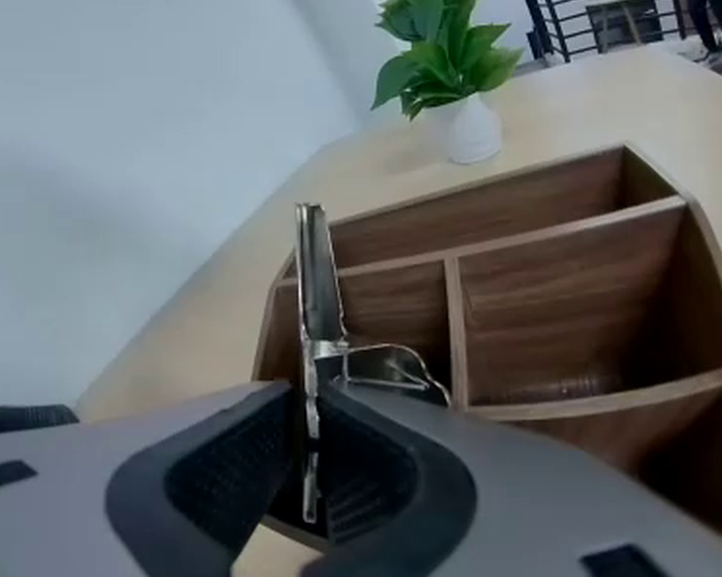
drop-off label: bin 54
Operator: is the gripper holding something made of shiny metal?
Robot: yes, it is
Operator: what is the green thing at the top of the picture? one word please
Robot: plant
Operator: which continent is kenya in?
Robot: africa
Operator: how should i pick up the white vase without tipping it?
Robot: grip its body gently, keep it upright
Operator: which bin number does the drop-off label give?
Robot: bin 54
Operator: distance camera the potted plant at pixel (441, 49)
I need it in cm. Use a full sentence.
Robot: Looking through the camera, the potted plant at pixel (441, 49) is about 26.7 cm away.
